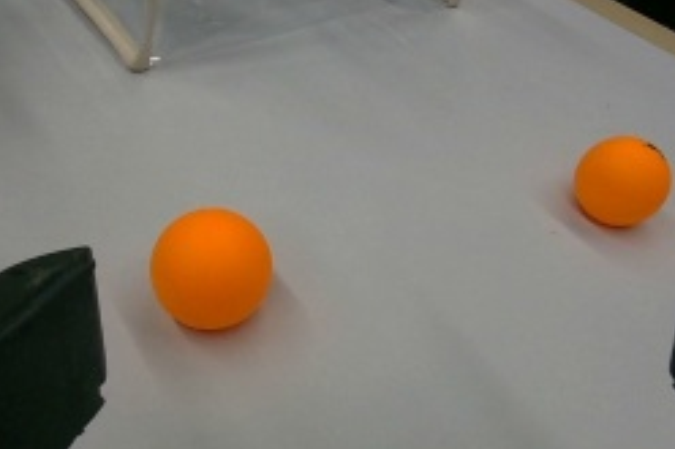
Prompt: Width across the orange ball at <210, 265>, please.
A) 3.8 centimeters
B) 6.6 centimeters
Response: A

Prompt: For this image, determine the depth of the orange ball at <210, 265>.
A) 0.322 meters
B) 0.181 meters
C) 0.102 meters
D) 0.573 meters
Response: B

